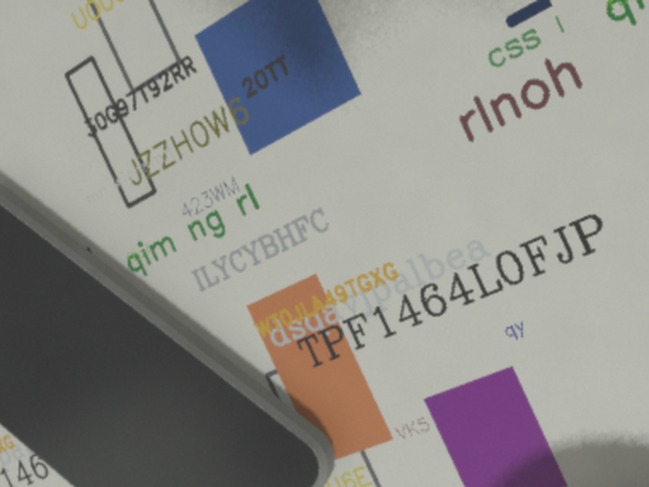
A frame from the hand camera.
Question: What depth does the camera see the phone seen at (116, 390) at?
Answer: about 0.251 m

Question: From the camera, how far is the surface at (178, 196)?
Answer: about 0.241 m

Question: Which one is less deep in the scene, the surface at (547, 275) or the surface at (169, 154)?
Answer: the surface at (547, 275)

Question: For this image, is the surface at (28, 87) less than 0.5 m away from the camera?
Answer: yes

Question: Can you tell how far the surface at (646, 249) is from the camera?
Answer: about 0.187 m

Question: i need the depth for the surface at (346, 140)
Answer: about 0.216 m

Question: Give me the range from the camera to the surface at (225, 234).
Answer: about 0.236 m

